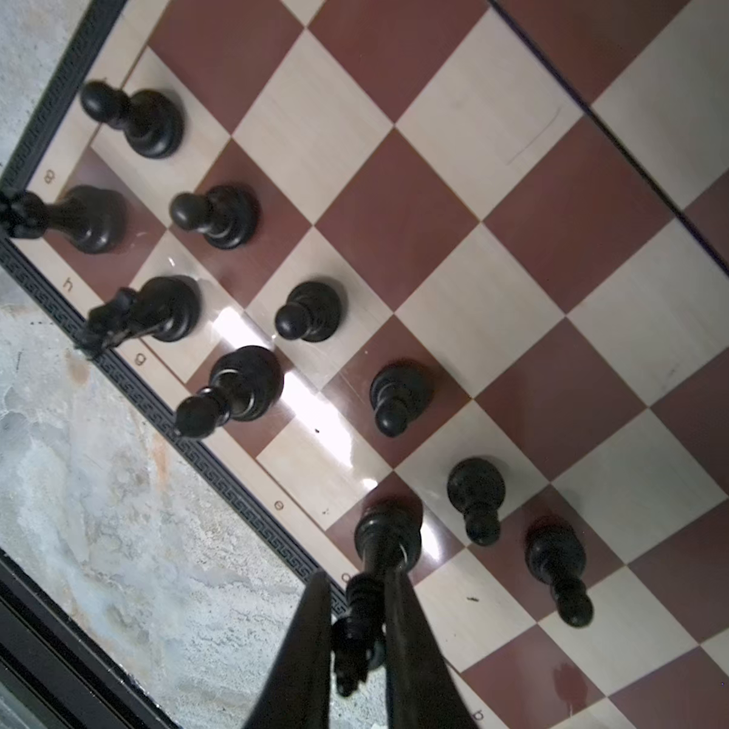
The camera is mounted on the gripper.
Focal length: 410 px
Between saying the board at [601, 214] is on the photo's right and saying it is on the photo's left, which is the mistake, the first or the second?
the second
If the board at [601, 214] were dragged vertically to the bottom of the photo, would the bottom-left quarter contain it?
no
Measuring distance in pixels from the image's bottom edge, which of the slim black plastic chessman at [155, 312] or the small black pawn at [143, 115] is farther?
the small black pawn
